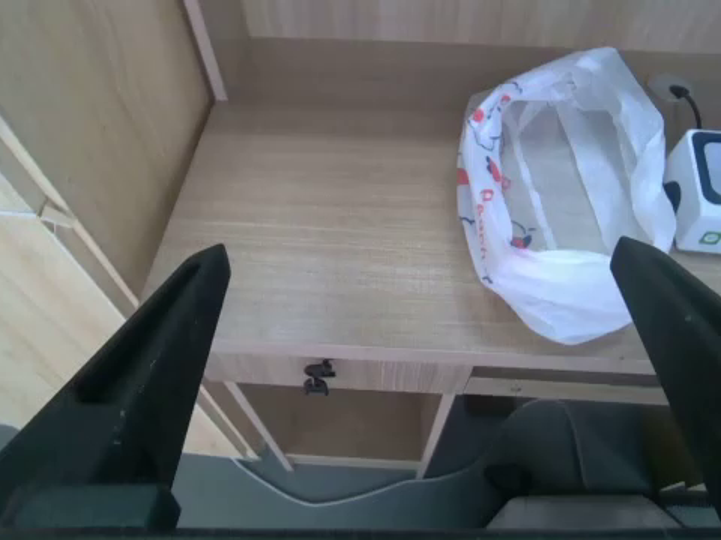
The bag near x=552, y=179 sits 21 in from the camera.
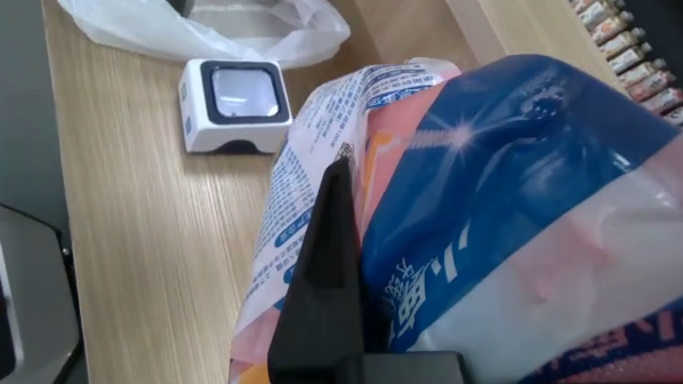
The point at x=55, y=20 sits 16 in from the camera.
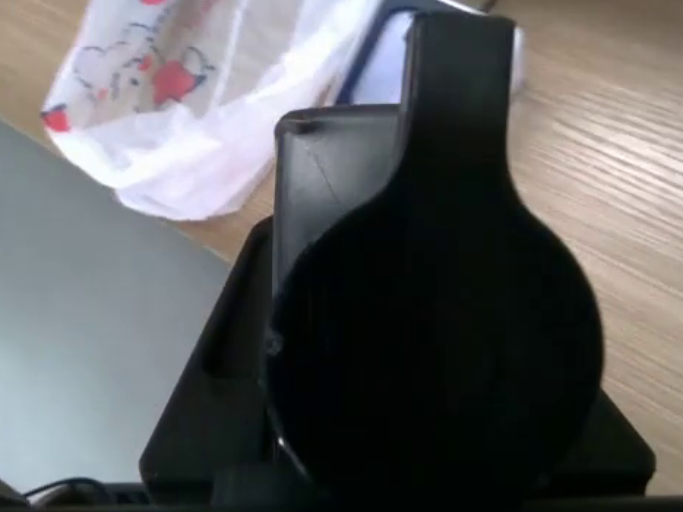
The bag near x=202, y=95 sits 16 in from the camera.
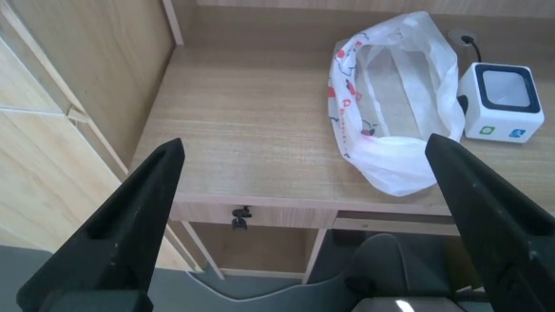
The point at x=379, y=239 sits 44 in from the camera.
